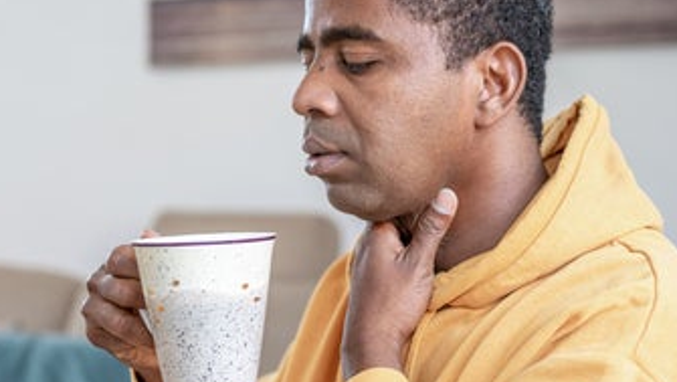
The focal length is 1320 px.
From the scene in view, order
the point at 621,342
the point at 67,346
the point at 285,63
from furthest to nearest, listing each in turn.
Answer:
the point at 285,63 > the point at 67,346 > the point at 621,342

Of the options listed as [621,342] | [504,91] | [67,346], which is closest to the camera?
[621,342]

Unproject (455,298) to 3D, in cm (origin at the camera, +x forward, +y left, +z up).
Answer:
(109, -10, -9)

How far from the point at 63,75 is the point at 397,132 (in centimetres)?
251

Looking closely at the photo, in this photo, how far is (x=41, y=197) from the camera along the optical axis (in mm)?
3473

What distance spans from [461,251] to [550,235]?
0.35ft

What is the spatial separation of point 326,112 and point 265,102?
2.11 meters

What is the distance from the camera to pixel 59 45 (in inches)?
136

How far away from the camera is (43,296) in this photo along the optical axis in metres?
3.02

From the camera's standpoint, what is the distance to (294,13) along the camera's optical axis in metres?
3.10

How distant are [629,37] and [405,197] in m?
1.77

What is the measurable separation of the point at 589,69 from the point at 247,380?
75.7 inches

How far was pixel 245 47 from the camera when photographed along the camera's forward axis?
3.16 m

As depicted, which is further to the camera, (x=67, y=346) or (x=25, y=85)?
(x=25, y=85)

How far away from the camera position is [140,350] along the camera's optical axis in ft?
3.59

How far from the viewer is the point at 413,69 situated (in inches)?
41.3

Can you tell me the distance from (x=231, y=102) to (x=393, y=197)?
85.1 inches

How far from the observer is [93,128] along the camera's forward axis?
11.2 ft

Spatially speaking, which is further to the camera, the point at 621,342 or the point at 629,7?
the point at 629,7

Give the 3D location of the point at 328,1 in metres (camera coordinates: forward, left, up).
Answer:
(1.06, 0.01, 0.15)

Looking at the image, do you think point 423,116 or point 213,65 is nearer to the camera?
point 423,116

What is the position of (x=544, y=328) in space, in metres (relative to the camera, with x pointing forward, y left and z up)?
(0.97, -0.15, -0.10)

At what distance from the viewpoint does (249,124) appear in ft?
10.4
